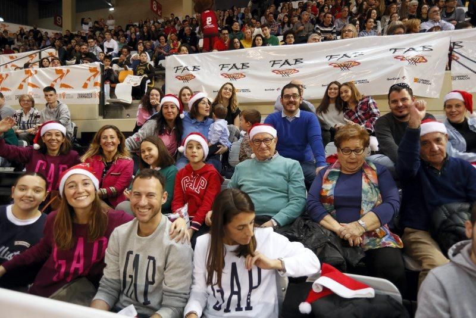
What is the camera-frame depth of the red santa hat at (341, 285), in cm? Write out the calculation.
Edge pixels: (320, 267), (374, 296)
Physical size parallel to the image plane ≈ 26.5 cm
Size in pixels = √((374 - 320)² + (296 - 267)²) = 61 px
Focal length ≈ 340 px
Depth = focal length × physical size / size in pixels = 340 × 26.5 / 61 = 147.7 cm
